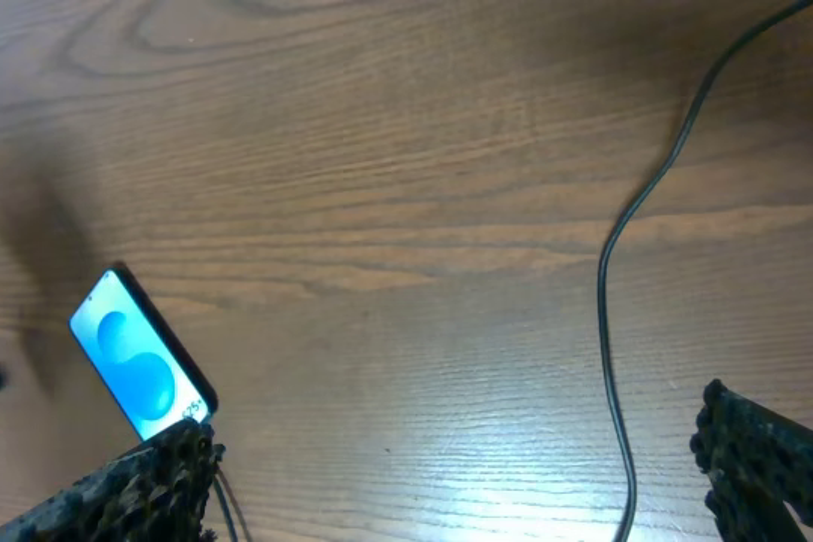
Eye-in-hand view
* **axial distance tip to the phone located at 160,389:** 9.4 inches
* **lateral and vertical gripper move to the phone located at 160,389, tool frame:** 8.7 inches left and 6.9 inches down
